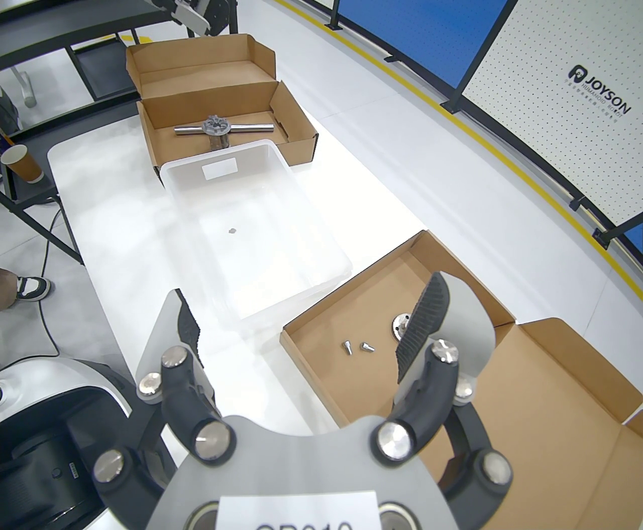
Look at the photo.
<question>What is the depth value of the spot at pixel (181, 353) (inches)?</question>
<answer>Looks like 3.1 in.</answer>
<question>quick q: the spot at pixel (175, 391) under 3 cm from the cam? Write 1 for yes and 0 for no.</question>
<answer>0</answer>
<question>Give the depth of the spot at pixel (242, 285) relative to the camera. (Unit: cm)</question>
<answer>40.3 cm from the camera.</answer>
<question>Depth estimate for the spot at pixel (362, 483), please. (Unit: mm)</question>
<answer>Depth: 51 mm.</answer>
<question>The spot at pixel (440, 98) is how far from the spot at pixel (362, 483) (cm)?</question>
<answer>Somewhere around 254.6 cm.</answer>
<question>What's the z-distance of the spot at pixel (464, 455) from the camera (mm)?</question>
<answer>I'd say 67 mm.</answer>
